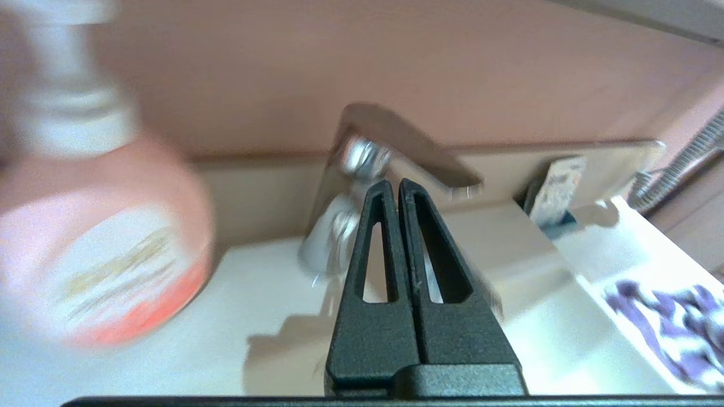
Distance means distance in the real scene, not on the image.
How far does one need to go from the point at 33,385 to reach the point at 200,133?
0.192 meters

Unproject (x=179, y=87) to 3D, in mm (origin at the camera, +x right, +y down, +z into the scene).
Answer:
(-116, -79, 235)

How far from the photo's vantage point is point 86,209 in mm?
176

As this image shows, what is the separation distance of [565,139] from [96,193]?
502 millimetres

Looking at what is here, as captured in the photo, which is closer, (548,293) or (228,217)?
(228,217)

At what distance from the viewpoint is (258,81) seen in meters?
0.254

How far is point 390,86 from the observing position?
0.994 ft

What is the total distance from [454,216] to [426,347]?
1.300 ft

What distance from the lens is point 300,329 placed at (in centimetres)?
30.7

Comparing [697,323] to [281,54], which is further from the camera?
[697,323]

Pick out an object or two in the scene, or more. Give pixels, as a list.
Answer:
- faucet (362, 187)

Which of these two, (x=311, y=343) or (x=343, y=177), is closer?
(x=343, y=177)

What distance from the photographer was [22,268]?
18.3 cm

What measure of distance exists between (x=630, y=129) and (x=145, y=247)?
621 millimetres

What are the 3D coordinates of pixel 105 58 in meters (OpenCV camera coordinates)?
(-0.144, -0.086, 0.206)

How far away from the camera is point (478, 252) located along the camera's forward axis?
41.9 cm

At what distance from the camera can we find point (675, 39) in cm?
41.4

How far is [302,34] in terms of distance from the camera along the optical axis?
0.795ft
